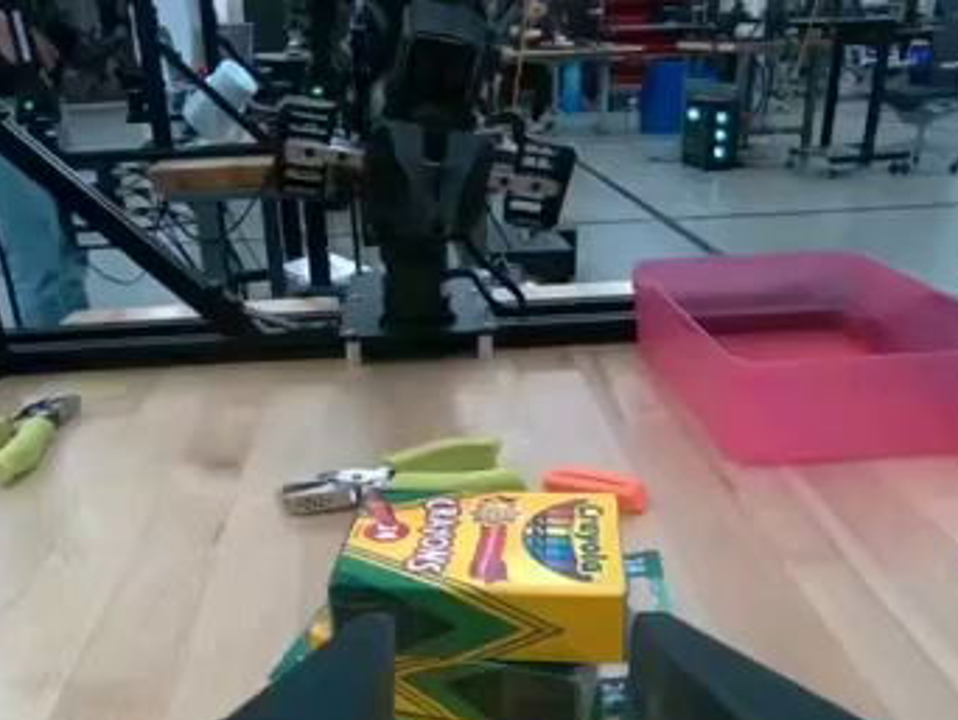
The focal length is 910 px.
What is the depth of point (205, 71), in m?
2.152
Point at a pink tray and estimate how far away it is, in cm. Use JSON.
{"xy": [827, 362], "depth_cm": 50.0}
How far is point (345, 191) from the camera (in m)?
0.593
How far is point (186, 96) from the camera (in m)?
2.045
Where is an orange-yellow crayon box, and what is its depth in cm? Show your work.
Position in the image: (491, 572)
Opposite edges: (328, 588), (622, 574)
Apparent size = sqrt((622 - 328)^2 + (588 - 574)^2) = 294 px
Physical size: about 9.2 cm
Depth = focal length * physical size / apparent size = 910 * 9.2 / 294 = 28.5 cm
